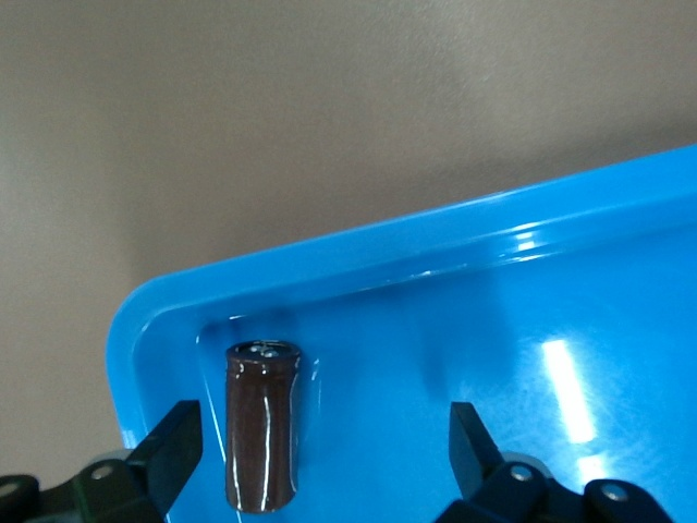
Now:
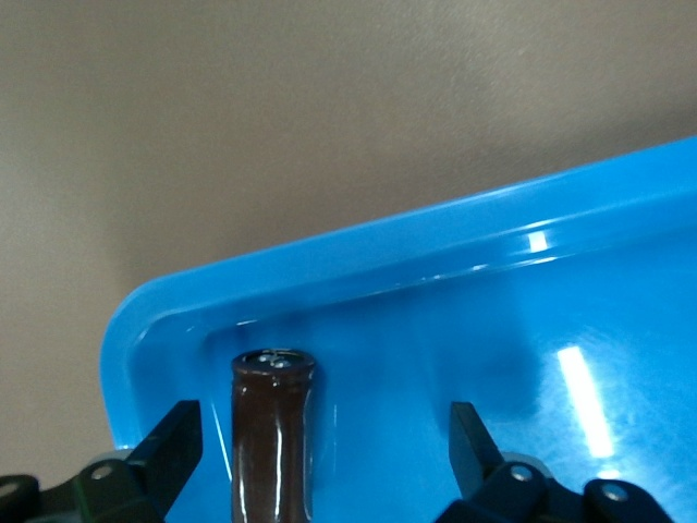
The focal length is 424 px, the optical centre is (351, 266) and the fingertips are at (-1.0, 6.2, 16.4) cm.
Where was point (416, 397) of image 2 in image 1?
[402, 384]
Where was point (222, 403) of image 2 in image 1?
[218, 389]
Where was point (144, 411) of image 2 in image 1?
[146, 397]
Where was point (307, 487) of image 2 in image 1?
[293, 465]
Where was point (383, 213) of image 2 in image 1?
[365, 219]
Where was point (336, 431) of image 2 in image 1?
[321, 413]
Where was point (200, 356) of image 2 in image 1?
[198, 346]
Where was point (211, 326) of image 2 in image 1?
[207, 319]
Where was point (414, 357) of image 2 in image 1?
[398, 348]
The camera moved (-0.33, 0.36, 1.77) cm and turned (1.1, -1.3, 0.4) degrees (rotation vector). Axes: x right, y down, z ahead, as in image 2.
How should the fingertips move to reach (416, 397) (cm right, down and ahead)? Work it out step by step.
Match in image 1: (402, 384)
Lens distortion: small
With the camera's turn undone = (402, 384) rotated by (-1.1, 1.3, -0.4) degrees = (413, 393)
Disparity in y = 393 - 397 = -4 px, too small to triangulate
Depth by eye ≈ 15.4 cm
Right of the camera = (x - centre x) × depth / focal length = (416 - 351) × 15.4 / 424 = 2.4 cm
Down from the camera = (y - centre y) × depth / focal length = (397 - 266) × 15.4 / 424 = 4.8 cm
Offset = (right, down, depth) - fingertips = (2.4, 4.8, 15.4) - (-1.0, 6.2, 16.4) = (3.4, -1.4, -1.0) cm
Would the fingertips close on that exact spot? maybe
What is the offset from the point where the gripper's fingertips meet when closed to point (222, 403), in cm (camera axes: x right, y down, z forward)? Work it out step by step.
Match in image 1: (218, 389)
Lens distortion: small
With the camera's turn undone = (218, 389) rotated by (-1.1, 1.3, -0.4) degrees = (229, 398)
Disparity in x = 229 - 222 = 7 px, too small to triangulate
Depth by eye ≈ 16.9 cm
Right of the camera = (x - centre x) × depth / focal length = (222 - 351) × 16.9 / 424 = -5.1 cm
Down from the camera = (y - centre y) × depth / focal length = (403 - 266) × 16.9 / 424 = 5.5 cm
Offset = (right, down, depth) - fingertips = (-5.1, 5.5, 16.9) - (-1.0, 6.2, 16.4) = (-4.1, -0.7, 0.5) cm
Would the fingertips close on that exact spot? maybe
